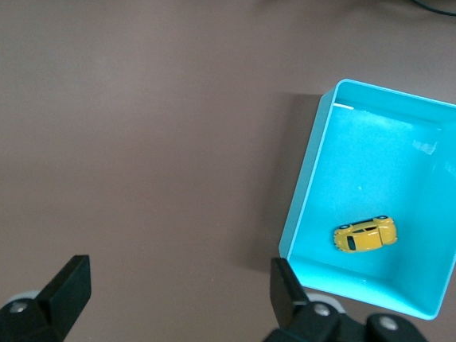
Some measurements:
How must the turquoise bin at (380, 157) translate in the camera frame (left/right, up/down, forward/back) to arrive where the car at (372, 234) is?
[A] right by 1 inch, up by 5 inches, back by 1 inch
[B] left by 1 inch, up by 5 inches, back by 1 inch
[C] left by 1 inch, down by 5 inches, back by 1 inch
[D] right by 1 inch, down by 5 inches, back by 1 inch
C
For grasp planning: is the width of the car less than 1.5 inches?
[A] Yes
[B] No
B
